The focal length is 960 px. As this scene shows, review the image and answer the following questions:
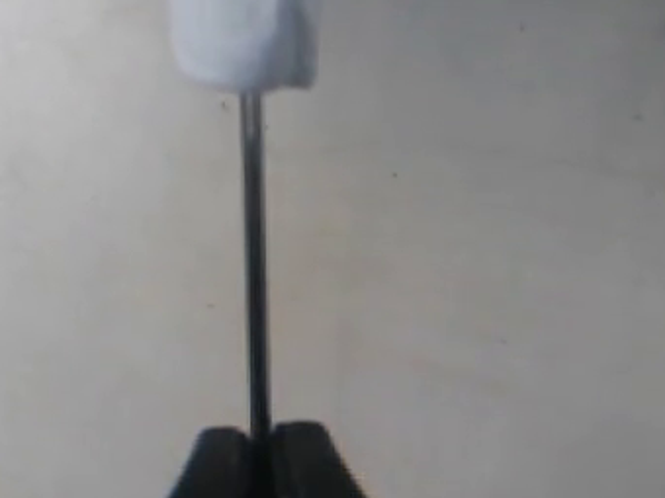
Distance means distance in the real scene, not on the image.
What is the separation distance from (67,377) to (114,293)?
24mm

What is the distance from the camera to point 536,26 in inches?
6.21

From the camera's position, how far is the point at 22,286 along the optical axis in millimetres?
208

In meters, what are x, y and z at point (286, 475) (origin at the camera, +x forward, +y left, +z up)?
(0.101, 0.005, -0.024)

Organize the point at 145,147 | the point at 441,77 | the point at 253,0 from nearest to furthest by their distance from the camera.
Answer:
the point at 253,0 → the point at 441,77 → the point at 145,147

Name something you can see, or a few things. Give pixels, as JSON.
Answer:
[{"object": "metal skewer", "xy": [255, 264]}]

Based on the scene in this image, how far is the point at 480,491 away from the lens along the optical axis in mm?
175

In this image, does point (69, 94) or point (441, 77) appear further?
point (69, 94)

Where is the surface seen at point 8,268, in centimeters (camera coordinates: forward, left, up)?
(20.9, 7.2, -0.4)

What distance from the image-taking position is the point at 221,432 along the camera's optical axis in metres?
0.11

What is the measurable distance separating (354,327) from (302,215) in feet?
0.07

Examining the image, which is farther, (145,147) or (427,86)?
(145,147)

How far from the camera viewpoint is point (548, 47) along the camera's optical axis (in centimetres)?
15.8

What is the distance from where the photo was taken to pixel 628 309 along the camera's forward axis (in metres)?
0.16

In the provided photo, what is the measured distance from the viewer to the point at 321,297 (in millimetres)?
181

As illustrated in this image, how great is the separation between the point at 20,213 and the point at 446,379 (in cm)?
9.8

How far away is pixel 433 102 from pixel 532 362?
0.155 feet

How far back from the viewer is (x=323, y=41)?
0.17 meters
